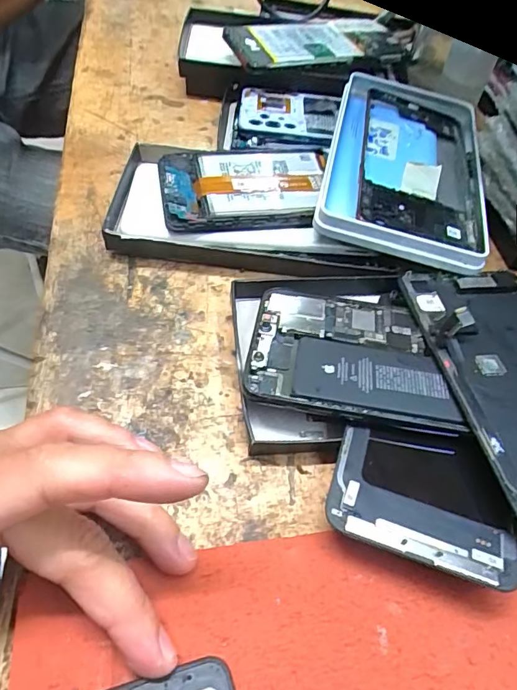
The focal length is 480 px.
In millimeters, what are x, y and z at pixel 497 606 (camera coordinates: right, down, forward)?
(94, 102, 189)

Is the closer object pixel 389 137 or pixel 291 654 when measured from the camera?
pixel 291 654

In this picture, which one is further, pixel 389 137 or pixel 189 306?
pixel 389 137

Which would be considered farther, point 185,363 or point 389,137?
point 389,137

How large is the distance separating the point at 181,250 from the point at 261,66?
0.578 feet

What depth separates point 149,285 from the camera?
0.908 feet

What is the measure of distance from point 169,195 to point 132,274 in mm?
53

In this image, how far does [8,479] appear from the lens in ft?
0.45

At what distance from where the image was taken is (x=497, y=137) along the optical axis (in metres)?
0.31

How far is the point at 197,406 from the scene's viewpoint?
23.5 cm

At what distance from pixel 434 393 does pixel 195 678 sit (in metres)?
0.15

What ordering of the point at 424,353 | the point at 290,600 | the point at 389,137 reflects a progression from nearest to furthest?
the point at 290,600, the point at 424,353, the point at 389,137

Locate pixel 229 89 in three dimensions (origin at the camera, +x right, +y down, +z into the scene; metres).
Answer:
(-0.022, -0.199, 0.376)

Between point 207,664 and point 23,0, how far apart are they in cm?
50.8

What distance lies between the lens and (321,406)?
21.5 centimetres

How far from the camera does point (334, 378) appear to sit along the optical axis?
225 mm

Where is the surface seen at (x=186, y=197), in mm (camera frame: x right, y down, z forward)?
(-43, -88, 287)

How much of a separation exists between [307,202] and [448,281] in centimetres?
9.4

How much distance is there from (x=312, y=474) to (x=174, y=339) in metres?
0.10

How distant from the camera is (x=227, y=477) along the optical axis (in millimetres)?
216

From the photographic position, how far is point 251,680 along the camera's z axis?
0.17 metres

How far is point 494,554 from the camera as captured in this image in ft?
0.59

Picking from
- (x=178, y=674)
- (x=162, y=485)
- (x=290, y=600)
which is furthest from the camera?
(x=290, y=600)
